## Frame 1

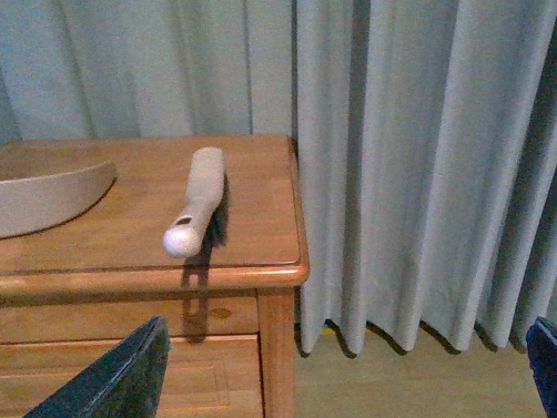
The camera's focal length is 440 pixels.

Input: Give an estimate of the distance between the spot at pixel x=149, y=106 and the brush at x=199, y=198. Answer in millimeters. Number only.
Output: 404
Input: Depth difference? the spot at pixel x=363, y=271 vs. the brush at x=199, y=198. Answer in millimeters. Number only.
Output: 430
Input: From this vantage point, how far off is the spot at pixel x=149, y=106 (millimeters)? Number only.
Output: 761
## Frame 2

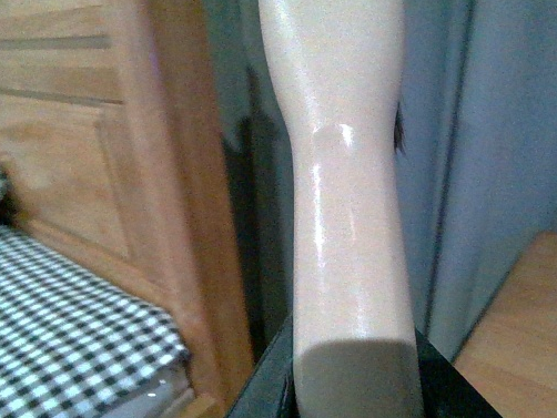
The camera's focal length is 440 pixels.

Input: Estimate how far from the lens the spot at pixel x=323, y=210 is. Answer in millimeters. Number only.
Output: 86
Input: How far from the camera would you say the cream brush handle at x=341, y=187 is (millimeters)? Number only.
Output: 88
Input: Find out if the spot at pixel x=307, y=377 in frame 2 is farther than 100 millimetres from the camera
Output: nope
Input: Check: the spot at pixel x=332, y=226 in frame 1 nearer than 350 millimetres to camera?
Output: nope
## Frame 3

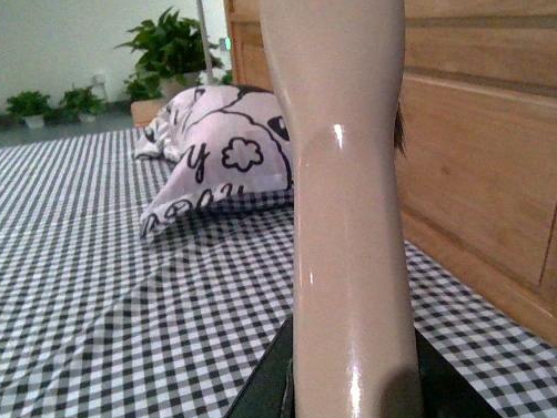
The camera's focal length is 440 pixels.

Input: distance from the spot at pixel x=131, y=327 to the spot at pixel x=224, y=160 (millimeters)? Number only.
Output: 309
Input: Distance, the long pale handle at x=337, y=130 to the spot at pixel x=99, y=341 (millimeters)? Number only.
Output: 494
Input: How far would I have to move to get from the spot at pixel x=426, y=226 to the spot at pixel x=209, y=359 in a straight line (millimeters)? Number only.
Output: 352
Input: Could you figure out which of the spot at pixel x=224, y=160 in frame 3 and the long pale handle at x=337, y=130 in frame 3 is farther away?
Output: spot at pixel x=224, y=160 in frame 3
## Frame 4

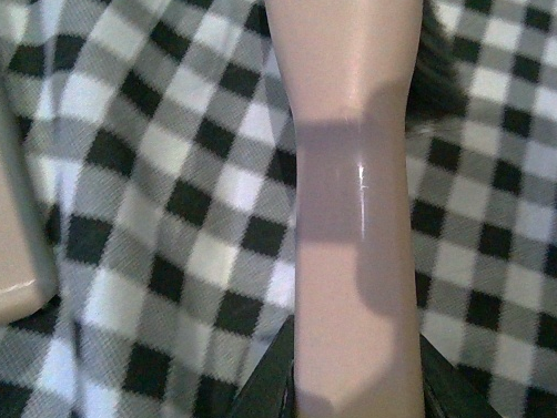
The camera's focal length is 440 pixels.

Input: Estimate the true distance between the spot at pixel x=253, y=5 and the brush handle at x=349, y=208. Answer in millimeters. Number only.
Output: 73
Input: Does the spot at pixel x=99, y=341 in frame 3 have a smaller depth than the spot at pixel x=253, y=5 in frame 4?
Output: nope
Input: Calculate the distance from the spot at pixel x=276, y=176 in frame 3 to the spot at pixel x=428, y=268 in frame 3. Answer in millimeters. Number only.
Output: 295
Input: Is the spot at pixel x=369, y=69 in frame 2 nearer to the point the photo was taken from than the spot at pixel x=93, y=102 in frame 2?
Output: yep
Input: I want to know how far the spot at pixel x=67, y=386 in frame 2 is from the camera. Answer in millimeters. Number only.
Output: 431
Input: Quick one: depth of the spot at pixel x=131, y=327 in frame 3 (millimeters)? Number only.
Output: 536
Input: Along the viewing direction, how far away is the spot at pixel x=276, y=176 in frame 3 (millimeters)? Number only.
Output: 751
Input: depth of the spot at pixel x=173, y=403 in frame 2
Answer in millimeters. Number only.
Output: 493
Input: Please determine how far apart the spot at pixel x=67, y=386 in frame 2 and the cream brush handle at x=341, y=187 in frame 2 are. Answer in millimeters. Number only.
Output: 443
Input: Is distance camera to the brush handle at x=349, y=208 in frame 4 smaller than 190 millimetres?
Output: yep
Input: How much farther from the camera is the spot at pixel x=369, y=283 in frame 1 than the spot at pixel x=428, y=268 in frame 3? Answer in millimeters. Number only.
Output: 326
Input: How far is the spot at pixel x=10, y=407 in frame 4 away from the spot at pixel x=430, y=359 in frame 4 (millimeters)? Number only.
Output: 86
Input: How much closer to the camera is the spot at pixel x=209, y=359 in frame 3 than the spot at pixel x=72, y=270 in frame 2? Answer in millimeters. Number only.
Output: 168
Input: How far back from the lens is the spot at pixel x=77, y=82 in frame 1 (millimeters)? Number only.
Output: 751
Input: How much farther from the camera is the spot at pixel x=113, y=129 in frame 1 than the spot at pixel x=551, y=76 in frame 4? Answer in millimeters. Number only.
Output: 668
